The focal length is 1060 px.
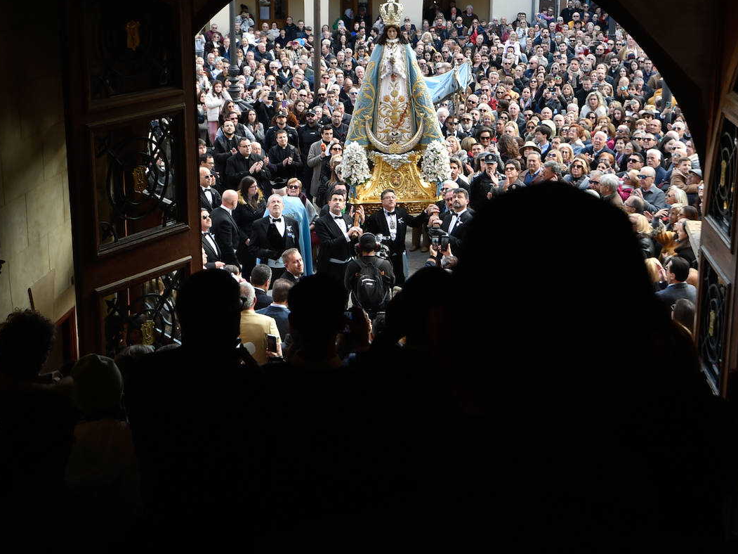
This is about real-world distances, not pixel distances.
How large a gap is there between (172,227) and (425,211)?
22.1 feet

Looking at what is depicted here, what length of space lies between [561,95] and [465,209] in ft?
27.9

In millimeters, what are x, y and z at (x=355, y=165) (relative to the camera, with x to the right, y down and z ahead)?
(-153, -1272, 12097)

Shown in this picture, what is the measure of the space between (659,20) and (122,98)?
301 cm

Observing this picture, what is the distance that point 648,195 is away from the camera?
35.9 feet

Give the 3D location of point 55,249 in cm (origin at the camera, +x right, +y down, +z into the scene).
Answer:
(-188, -16, 633)

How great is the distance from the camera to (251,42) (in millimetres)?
25531

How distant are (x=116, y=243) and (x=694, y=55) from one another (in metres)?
3.34

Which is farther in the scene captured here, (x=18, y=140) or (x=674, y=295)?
(x=674, y=295)

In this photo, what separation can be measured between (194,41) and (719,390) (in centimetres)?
326

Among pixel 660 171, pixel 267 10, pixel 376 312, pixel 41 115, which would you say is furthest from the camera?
pixel 267 10

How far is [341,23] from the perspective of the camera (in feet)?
97.4

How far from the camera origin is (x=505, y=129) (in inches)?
552

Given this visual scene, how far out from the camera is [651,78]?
1963cm

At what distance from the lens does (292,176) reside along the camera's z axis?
1415 centimetres

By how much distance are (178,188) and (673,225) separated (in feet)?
17.5

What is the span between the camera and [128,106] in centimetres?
521

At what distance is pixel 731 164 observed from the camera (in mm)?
5532

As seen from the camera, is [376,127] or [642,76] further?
[642,76]

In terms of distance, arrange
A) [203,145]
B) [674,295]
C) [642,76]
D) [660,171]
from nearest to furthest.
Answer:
[674,295], [660,171], [203,145], [642,76]

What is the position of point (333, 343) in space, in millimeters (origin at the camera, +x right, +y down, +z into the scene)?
(-102, 189, 3024)

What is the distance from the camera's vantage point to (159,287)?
230 inches

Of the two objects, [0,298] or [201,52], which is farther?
[201,52]
